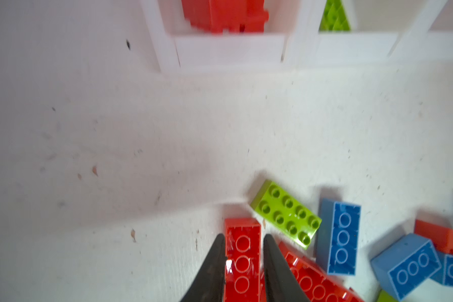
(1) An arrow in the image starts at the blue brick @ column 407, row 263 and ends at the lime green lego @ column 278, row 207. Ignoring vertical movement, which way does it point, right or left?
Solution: Left.
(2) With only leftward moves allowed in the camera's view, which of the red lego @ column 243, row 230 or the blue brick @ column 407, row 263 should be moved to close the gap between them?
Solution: The blue brick.
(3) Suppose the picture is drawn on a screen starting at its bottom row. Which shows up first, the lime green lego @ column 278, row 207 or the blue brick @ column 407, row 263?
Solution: The blue brick.
